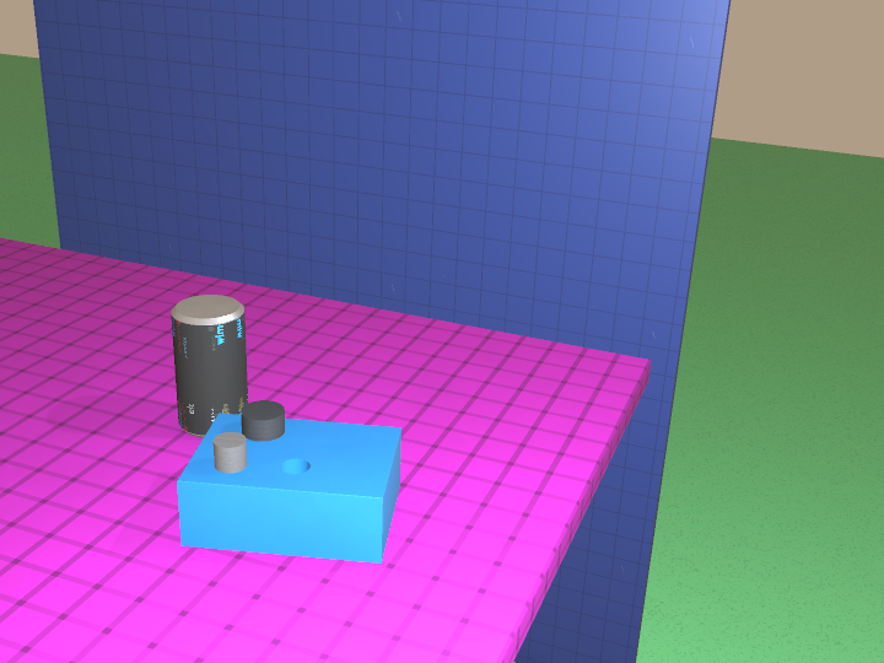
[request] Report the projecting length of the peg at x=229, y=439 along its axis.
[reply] 2 centimetres
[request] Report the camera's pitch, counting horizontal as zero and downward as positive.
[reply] 23°
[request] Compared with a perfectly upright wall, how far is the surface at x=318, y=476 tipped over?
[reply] 90°
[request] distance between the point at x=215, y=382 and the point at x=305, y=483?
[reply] 19 centimetres
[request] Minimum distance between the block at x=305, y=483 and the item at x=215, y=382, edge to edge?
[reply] 6 centimetres
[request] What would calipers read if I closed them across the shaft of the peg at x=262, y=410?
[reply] 4 centimetres
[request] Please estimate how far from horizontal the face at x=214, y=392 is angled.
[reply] 90°
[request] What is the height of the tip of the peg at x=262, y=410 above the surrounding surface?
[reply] 2 centimetres
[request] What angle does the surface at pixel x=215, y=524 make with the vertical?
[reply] 0°
